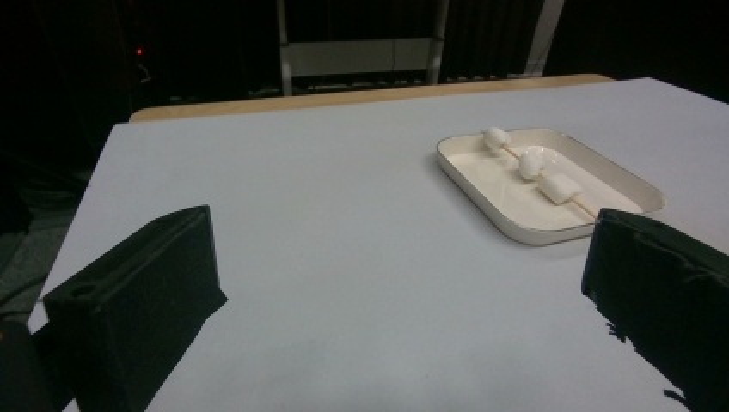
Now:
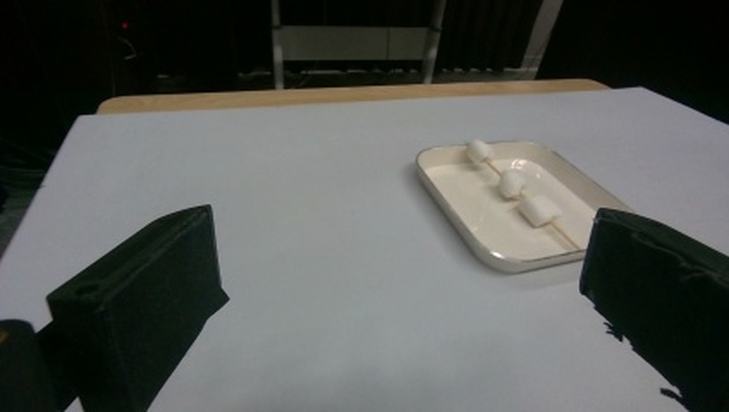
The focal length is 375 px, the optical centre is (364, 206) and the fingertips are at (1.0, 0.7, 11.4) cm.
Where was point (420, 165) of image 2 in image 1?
[441, 153]
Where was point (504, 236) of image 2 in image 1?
[528, 213]
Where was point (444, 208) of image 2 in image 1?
[467, 190]
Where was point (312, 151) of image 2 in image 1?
[334, 146]
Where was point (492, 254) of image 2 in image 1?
[519, 228]
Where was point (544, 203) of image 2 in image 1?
[563, 181]
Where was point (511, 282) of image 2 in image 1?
[537, 255]
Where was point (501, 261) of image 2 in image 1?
[527, 234]
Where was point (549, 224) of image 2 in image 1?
[570, 200]
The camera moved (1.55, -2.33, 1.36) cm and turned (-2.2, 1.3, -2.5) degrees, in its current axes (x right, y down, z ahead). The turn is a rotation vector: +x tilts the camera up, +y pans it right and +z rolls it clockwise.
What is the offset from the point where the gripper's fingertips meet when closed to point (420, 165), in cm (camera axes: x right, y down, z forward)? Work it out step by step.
Match in image 1: (441, 153)
Lens distortion: small
Without the rotation = (441, 153) rotated by (2.2, -1.3, 2.5) degrees = (435, 142)
Shift in y = 142 − 165 = -23 px
Pixels from centre = 142 − 206 = -64 px
Depth = (focal length × move down − pixels from centre × move ahead) / shift = (375 × (-2.33) − (-64) × 1.36) / (-23) = (-873.75 − (-87.04)) / (-23) = -786.71 / (-23) = 34.2 cm
Right of the camera = (x − centre x) × depth / focal length = (420 − 364) × 34.2 / 375 = 5.1 cm
Down from the camera = (y − centre y) × depth / focal length = (165 − 206) × 34.2 / 375 = -3.7 cm
Offset = (right, down, depth) − fingertips = (5.1, -3.7, 34.2) − (1.0, 0.7, 11.4) = (4.1, -4.4, 22.8) cm
Between the fingers? no
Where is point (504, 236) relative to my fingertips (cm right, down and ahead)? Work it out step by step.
Match in image 1: (528, 213)
Lens distortion: small
Without the rotation = (528, 213) rotated by (2.2, -1.3, 2.5) degrees = (518, 205)
Shift in y = 205 − 236 = -31 px
Pixels from centre = 205 − 206 = -1 px
Depth = (focal length × move down − pixels from centre × move ahead) / shift = (375 × (-2.33) − (-1) × 1.36) / (-31) = (-873.75 − (-1.36)) / (-31) = -872.39 / (-31) = 28.1 cm
Right of the camera = (x − centre x) × depth / focal length = (504 − 364) × 28.1 / 375 = 10.5 cm
Down from the camera = (y − centre y) × depth / focal length = (236 − 206) × 28.1 / 375 = 2.2 cm
Offset = (right, down, depth) − fingertips = (10.5, 2.2, 28.1) − (1.0, 0.7, 11.4) = (9.5, 1.5, 16.7) cm
Between the fingers? no
